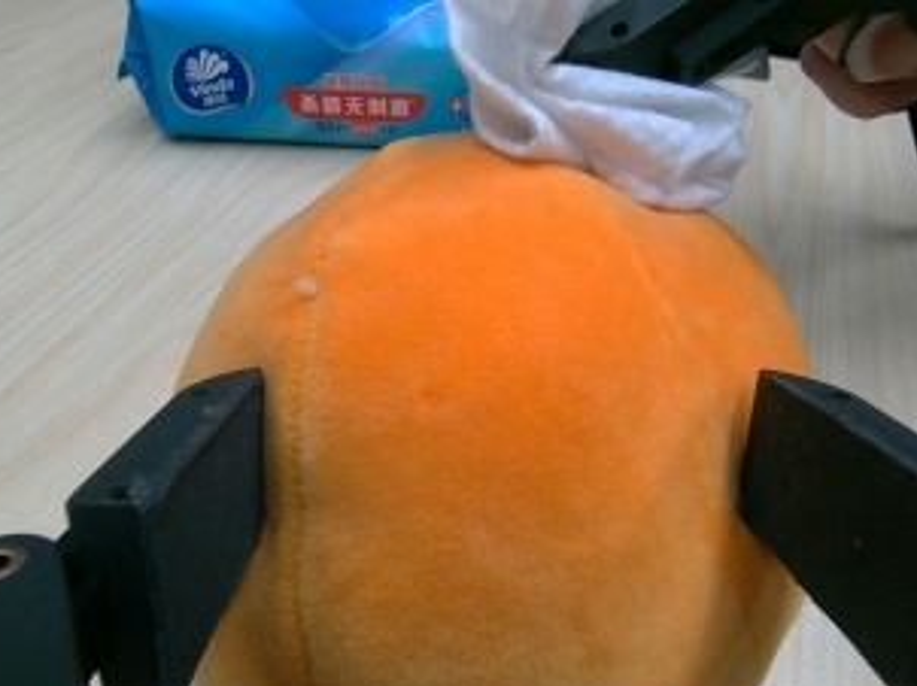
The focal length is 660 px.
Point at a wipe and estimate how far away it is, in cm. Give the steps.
Position in the image: (639, 129)
Edges: (450, 38), (742, 143)
Span in the image = √((742 − 450)² + (143 − 38)²) = 310 px
Real span ≈ 5.4 cm
Distance = focal length × real span / span in the image = 660 × 5.4 / 310 = 11.5 cm
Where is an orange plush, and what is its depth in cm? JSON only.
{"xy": [508, 332], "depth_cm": 8.2}
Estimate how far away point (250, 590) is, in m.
0.08
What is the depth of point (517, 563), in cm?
7.4
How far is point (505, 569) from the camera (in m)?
0.07
